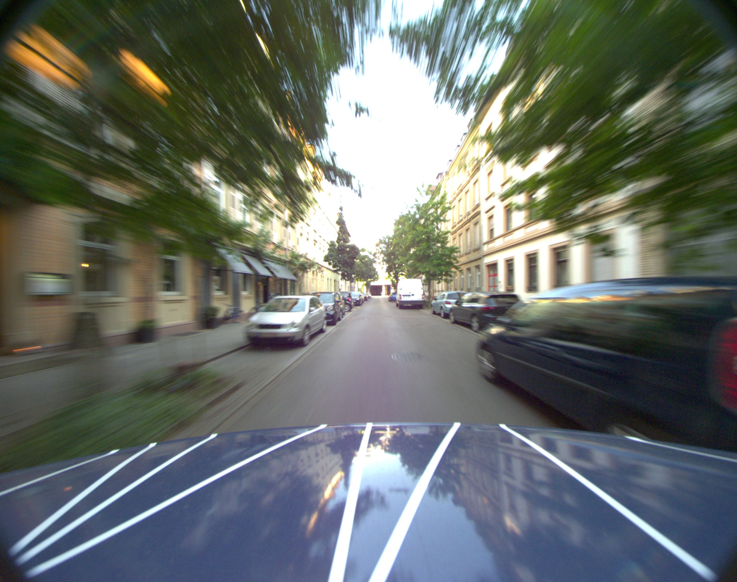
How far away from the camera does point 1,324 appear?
15.5 feet

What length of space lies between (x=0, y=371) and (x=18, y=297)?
4.65 feet

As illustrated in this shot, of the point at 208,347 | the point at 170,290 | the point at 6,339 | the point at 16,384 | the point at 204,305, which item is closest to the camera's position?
the point at 16,384

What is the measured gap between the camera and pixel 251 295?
13822 millimetres

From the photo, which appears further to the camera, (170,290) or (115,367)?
(170,290)

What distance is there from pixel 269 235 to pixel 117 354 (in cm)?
944

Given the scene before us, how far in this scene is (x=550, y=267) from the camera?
487 inches

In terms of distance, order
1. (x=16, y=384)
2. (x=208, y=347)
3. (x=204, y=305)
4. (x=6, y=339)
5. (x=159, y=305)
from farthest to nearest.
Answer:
1. (x=204, y=305)
2. (x=159, y=305)
3. (x=208, y=347)
4. (x=6, y=339)
5. (x=16, y=384)

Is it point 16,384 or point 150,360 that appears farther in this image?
point 150,360

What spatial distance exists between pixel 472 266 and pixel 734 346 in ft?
73.6

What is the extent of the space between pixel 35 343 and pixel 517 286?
727 inches

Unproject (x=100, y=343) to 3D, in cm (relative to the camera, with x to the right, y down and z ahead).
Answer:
(-567, 105, 544)

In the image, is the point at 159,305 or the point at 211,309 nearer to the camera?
the point at 159,305

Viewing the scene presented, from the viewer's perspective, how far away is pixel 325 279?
3299 cm

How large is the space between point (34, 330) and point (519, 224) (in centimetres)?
1895

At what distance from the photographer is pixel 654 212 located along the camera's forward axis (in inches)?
175

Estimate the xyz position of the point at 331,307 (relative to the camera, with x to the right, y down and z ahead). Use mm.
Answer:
(-1777, 624, 11836)

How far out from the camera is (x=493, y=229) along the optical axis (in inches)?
738

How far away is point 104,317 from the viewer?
21.1 ft

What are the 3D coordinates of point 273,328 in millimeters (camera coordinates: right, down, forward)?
(-2517, 895, 6793)

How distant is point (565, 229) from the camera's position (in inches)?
225

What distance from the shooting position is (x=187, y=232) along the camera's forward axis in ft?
12.9

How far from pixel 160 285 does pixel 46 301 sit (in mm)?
2532
